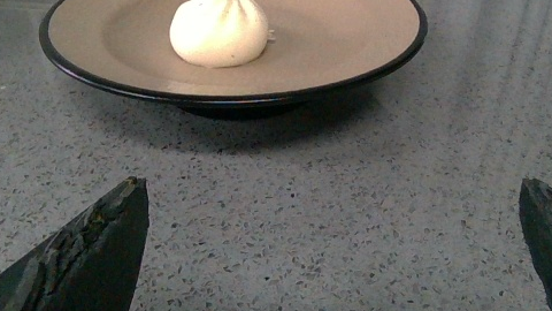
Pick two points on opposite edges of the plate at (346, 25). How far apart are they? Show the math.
Real size ≈ 20.6 cm
Opposite edges: (43, 49), (423, 13)
Size in pixels = √((423 − 43)² + (49 − 13)²) = 382 px
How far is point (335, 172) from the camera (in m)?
0.220
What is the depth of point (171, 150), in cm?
23.2
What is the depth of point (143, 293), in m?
0.162
